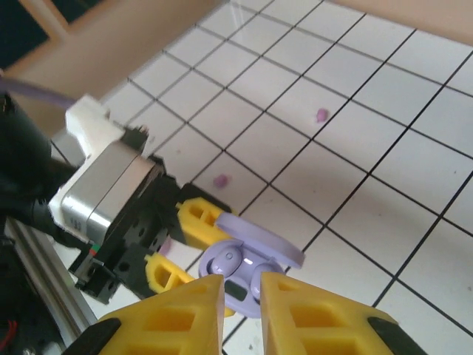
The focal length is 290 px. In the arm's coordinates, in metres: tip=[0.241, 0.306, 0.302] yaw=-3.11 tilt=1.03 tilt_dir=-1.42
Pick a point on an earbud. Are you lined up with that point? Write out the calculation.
Earbud: pixel (229, 259)
Going straight down, the gripper lands at: (293, 340)
Offset right in the picture ≈ -0.024 m
Offset up in the picture ≈ 0.036 m
Picture right, in the arm's axes = (cos(yaw), sin(yaw)) = (cos(-3.11), sin(-3.11)) = (-1.000, -0.032)
Picture up, in the arm's axes = (-sin(yaw), cos(yaw)) = (0.032, -1.000)
Move = offset right * picture right + offset up * picture up = -0.024 * (-1.000, -0.032) + 0.036 * (0.032, -1.000) = (0.025, -0.035) m
Target = tip + move = (0.241, 0.306) + (0.025, -0.035) = (0.266, 0.271) m
Length of the move = sqrt(0.025^2 + (-0.035)^2) = 0.043 m
Lined up (within 0.02 m)? 0.043 >= 0.02, so no
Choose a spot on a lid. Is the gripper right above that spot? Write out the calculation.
Lid: pixel (267, 242)
Going straight down, the gripper lands at: (293, 340)
Offset right in the picture ≈ 0.002 m
Offset up in the picture ≈ 0.038 m
Picture right, in the arm's axes = (cos(yaw), sin(yaw)) = (cos(-3.11), sin(-3.11)) = (-1.000, -0.032)
Picture up, in the arm's axes = (-sin(yaw), cos(yaw)) = (0.032, -1.000)
Move = offset right * picture right + offset up * picture up = 0.002 * (-1.000, -0.032) + 0.038 * (0.032, -1.000) = (-0.001, -0.038) m
Target = tip + move = (0.241, 0.306) + (-0.001, -0.038) = (0.240, 0.268) m
Length of the move = sqrt((-0.001)^2 + (-0.038)^2) = 0.038 m
Lined up (within 0.02 m)? 0.038 >= 0.02, so no
